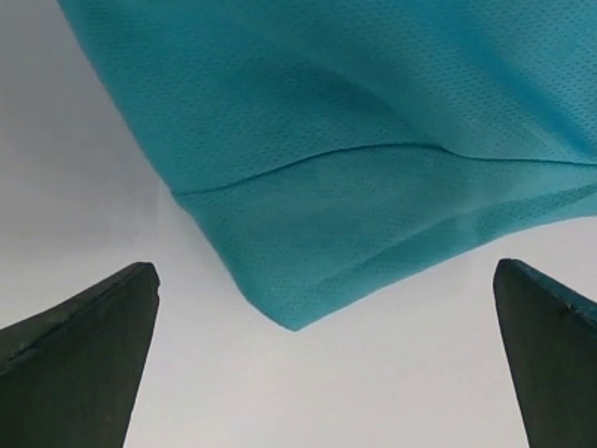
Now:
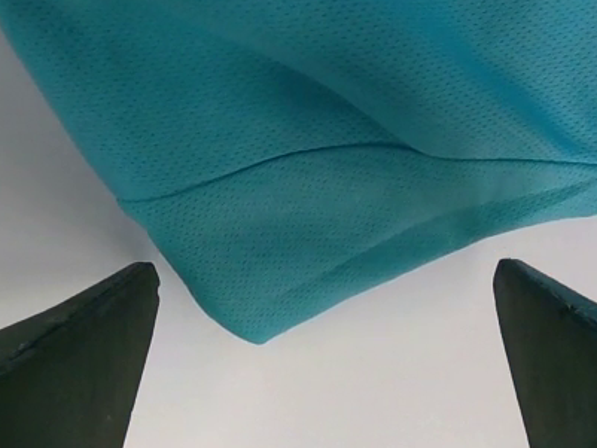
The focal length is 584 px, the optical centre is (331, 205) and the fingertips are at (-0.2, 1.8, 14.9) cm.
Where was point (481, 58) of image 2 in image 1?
[508, 67]
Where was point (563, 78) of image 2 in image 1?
[581, 86]
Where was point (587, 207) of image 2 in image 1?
out of view
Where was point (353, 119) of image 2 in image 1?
[390, 121]
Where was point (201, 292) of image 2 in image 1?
[245, 280]
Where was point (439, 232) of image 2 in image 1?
[463, 228]
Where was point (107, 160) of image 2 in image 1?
[166, 155]
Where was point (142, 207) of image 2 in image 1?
[195, 199]
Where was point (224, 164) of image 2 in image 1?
[272, 160]
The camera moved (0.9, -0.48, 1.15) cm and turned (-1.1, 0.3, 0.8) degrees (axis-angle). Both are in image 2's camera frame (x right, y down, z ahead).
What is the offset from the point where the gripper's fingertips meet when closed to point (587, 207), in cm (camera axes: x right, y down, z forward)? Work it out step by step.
In image 1: out of view, so can't triangulate
Depth by eye ≈ 17.2 cm
Right of the camera = (x - centre x) × depth / focal length = (587 - 331) × 17.2 / 584 = 7.5 cm
Down from the camera = (y - centre y) × depth / focal length = (207 - 205) × 17.2 / 584 = 0.1 cm
Offset = (right, down, depth) - fingertips = (7.5, 0.1, 17.2) - (-0.2, 1.8, 14.9) = (7.7, -1.7, 2.3) cm
Between the fingers? no
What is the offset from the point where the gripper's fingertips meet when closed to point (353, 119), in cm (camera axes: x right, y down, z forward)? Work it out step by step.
In image 1: (390, 121)
Lens distortion: small
Corrected for the turn = (390, 121) rotated by (1.1, -0.3, -0.8) degrees = (386, 109)
Disparity in x = 386 - 353 = 33 px
Pixels from centre = 386 - 331 = 55 px
Depth = (focal length × move right - pixels from centre × move ahead) / disparity = (584 × 0.9 - 55 × 1.15) / 33 = (525.6 - 63.25) / 33 = 462.35 / 33 = 14.0 cm
Right of the camera = (x - centre x) × depth / focal length = (353 - 331) × 14.0 / 584 = 0.5 cm
Down from the camera = (y - centre y) × depth / focal length = (119 - 205) × 14.0 / 584 = -2.1 cm
Offset = (right, down, depth) - fingertips = (0.5, -2.1, 14.0) - (-0.2, 1.8, 14.9) = (0.7, -3.9, -0.9) cm
Between the fingers? no
